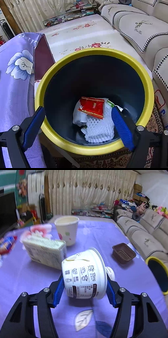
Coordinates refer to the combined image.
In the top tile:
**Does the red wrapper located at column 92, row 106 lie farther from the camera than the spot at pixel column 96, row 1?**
Nope.

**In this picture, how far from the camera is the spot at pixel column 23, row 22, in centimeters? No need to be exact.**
199 cm.

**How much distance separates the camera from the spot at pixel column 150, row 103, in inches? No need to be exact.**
5 in.

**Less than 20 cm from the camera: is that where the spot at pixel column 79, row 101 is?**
Nope.

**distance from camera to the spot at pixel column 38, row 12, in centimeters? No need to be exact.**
193 cm.

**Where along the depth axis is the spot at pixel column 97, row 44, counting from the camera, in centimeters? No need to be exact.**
108 cm.

